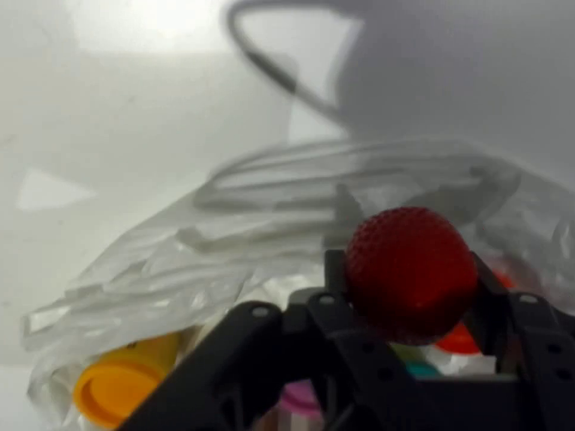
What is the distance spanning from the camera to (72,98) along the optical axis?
0.23 meters

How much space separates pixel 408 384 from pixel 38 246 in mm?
253

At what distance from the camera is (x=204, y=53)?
217 mm

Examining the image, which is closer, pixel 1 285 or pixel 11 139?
pixel 11 139

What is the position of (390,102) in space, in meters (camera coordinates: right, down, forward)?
(0.053, -0.058, 0.222)

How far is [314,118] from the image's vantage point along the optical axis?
0.747 ft

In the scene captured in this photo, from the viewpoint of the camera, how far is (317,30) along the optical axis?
20.9 cm

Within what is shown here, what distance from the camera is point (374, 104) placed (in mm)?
223

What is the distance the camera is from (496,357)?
0.13 meters

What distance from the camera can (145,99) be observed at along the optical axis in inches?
8.99

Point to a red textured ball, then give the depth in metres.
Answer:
(409, 272), 0.131 metres

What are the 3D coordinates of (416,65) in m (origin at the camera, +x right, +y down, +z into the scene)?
(0.064, -0.074, 0.213)

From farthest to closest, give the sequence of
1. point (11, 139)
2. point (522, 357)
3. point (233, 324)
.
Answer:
point (11, 139) → point (233, 324) → point (522, 357)

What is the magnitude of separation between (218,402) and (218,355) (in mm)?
14

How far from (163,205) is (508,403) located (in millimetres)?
208

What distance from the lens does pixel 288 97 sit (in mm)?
223

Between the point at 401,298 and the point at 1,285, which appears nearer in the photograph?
the point at 401,298

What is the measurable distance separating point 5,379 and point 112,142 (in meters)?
0.20
